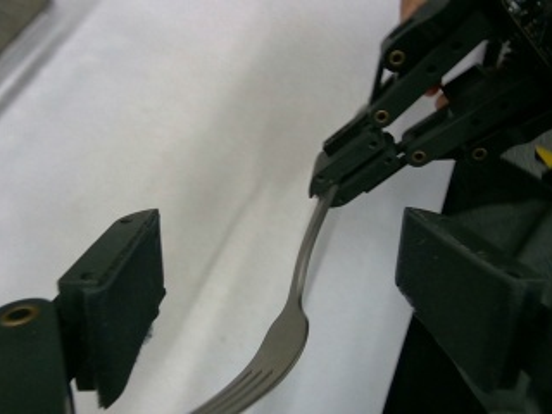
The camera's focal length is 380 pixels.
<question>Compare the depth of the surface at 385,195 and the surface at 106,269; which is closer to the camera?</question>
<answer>Pretty sure it's the surface at 106,269.</answer>
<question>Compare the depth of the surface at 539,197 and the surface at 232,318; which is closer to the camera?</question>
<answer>Pretty sure it's the surface at 232,318.</answer>
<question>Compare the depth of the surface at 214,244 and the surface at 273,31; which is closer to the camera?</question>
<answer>Pretty sure it's the surface at 214,244.</answer>
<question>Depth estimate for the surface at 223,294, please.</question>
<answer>Around 19.3 cm.</answer>
